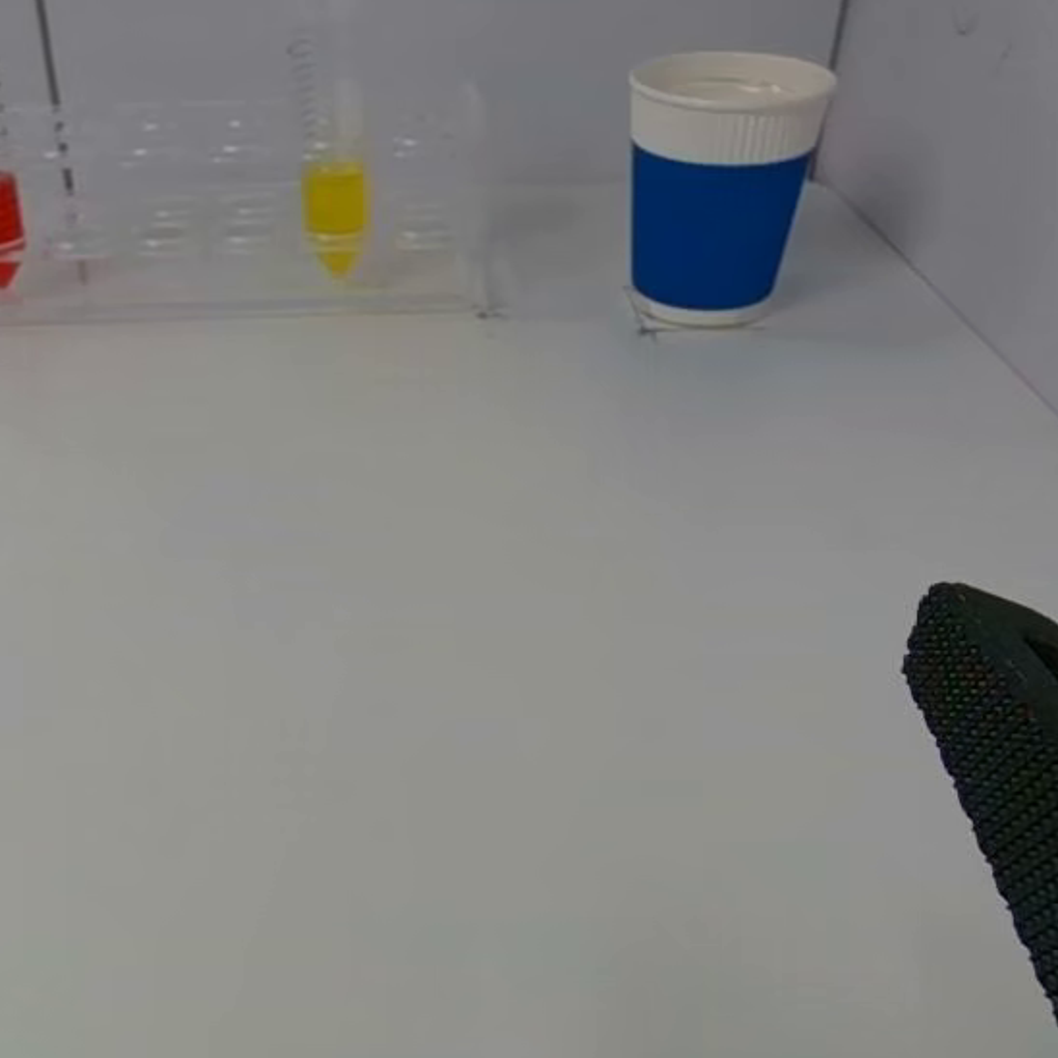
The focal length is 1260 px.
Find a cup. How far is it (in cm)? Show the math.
Location: (730, 109)
Endpoints: (632, 190), (800, 190)
Span in the image = 800 - 632 = 168 px
True span ≈ 6.3 cm
Depth = focal length * true span / span in the image = 1260 * 6.3 / 168 = 47.2 cm
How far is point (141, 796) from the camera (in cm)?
31.0
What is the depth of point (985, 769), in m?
0.109
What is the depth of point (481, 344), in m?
0.510
